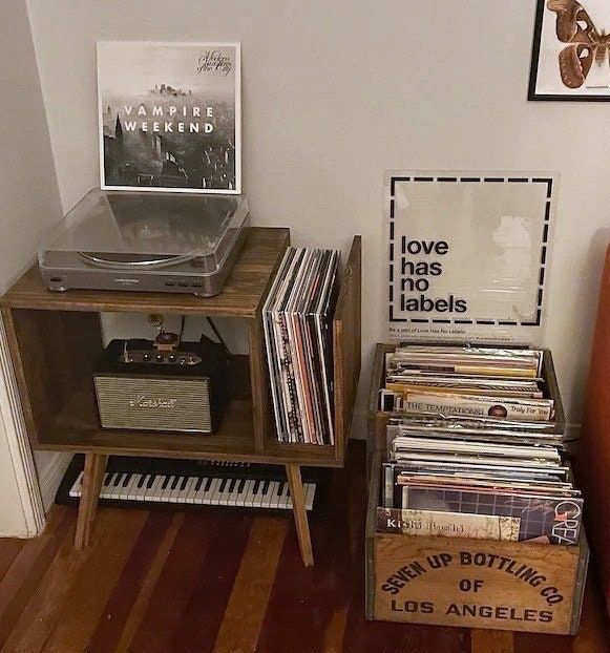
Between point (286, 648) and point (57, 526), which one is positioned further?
point (57, 526)

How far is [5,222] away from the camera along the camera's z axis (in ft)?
5.59

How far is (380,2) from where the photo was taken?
167 centimetres

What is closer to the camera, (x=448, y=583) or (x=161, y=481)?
(x=448, y=583)

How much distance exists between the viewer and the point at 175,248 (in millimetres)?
1623

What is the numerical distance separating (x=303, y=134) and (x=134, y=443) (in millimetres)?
738

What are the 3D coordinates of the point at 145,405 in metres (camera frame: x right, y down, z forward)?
(-0.33, 0.16, 1.74)

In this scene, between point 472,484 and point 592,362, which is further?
point 592,362

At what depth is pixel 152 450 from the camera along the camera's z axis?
1.74 m

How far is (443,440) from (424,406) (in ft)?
0.47

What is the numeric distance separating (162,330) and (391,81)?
723 mm

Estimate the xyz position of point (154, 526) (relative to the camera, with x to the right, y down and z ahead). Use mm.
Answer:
(-337, 450, 1918)

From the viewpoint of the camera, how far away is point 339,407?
1621mm

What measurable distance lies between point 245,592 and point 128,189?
2.93 ft

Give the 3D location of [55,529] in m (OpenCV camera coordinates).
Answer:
(-0.56, 0.46, 1.92)

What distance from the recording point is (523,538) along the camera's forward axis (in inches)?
60.9

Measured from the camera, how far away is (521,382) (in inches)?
71.5

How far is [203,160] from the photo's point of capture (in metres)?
1.83

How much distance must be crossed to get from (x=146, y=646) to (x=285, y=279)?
75 centimetres

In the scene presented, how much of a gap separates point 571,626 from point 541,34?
44.5 inches

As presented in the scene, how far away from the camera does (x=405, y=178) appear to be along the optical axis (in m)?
1.83
